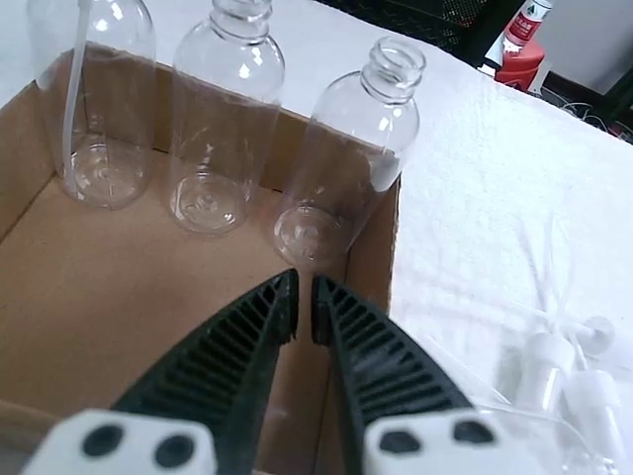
**Is point (239,404) nearer to the camera than point (518,415), or the other way round?**
point (239,404)

**Estimate the distance between the camera and point (92,333). In centimetres, please. Round it.**
around 19 centimetres

**Which object lies further away from the lens, point (318,116) or point (174,312)?**
point (174,312)

**What depth would a depth sensor at the camera report for point (211,100)? In centimetres, please. Round it.**
around 17 centimetres

**Does point (479,58) fall at a range of less than 140 centimetres from the camera?**
yes

**How much distance lies between point (479,58) and point (239,404), point to point? In centimetres, please. Round it.**
around 81 centimetres

**Point (318,116) is how far from point (92,333)? In centimetres, please. Round it.**
around 13 centimetres

